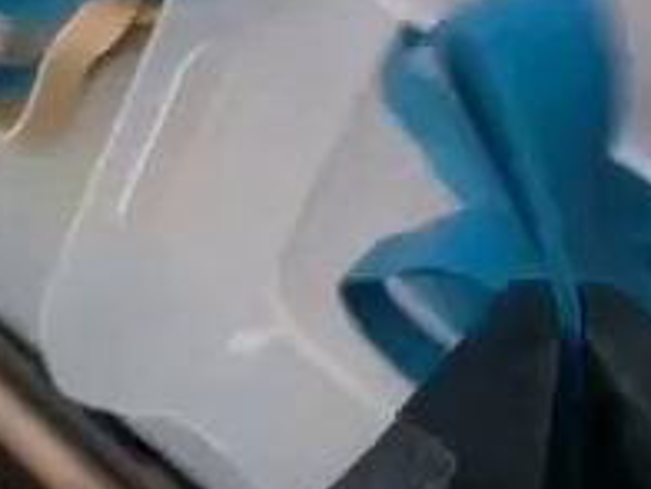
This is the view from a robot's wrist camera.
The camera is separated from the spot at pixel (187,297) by 38.1 cm.
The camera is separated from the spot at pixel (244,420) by 37.0 cm.
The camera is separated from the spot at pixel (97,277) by 39.2 cm.
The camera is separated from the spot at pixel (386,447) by 7.4 cm.
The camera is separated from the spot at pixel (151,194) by 38.3 cm.
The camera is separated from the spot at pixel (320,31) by 33.7 cm.
